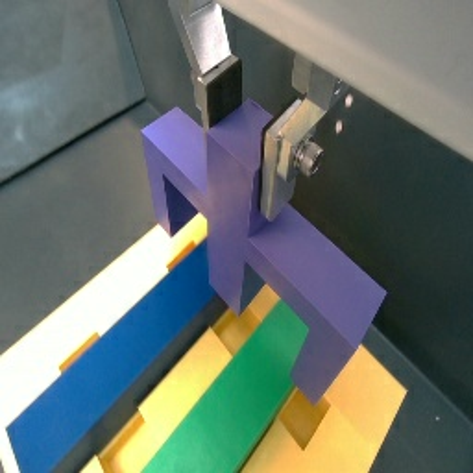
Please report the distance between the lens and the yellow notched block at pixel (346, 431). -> The camera is 19.9 centimetres from the yellow notched block at pixel (346, 431).
